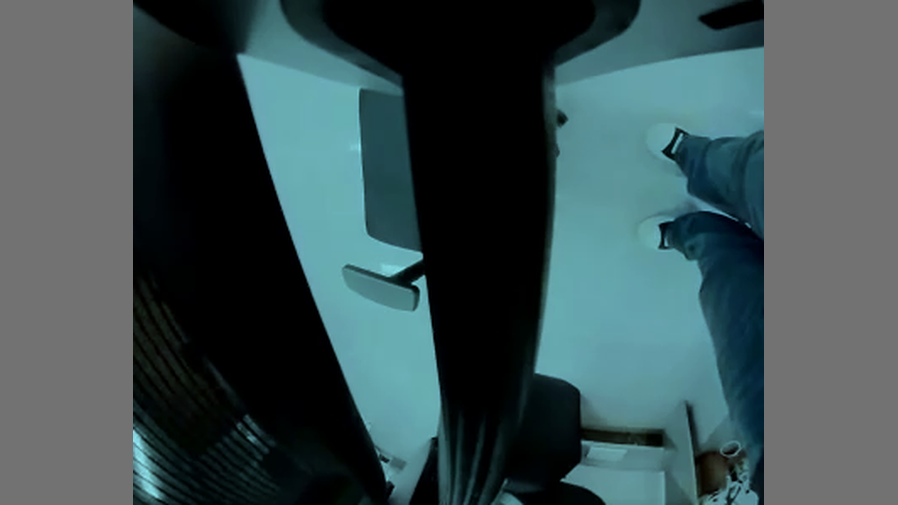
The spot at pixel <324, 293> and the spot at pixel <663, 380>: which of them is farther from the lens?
the spot at pixel <324, 293>
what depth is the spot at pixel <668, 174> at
around 73.2 cm
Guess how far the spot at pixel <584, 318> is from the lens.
around 117.2 cm
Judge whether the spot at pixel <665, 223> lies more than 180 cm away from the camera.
no
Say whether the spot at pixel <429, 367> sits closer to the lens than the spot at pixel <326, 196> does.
no
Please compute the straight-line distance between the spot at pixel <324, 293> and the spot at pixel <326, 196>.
around 96.2 cm
